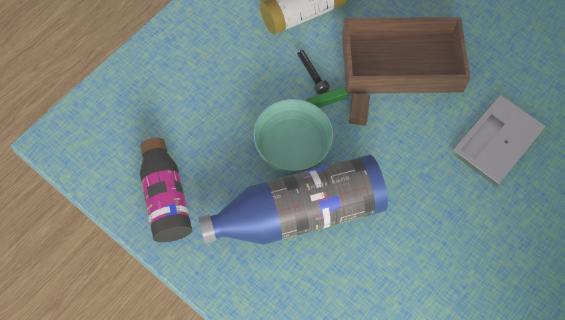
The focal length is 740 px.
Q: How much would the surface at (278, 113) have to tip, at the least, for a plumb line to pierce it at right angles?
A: 67°.
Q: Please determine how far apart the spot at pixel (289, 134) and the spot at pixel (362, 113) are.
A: 9.3 centimetres.
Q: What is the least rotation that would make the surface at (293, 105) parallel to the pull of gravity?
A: 15°.
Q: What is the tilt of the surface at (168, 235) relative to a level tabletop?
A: 90°.
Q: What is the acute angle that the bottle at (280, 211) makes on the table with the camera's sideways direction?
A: 17°.
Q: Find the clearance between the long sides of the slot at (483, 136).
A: 2.0 centimetres.
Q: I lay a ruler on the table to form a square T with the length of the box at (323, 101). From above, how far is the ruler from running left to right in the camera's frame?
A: 66°.
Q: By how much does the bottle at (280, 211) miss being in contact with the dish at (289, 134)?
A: 0.4 centimetres.
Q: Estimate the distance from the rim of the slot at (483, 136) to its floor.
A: 0.6 centimetres.
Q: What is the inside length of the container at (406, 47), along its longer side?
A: 14.1 centimetres.
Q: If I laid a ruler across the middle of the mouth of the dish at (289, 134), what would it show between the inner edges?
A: 9.2 centimetres.
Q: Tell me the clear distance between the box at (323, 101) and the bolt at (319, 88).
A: 0.6 centimetres.
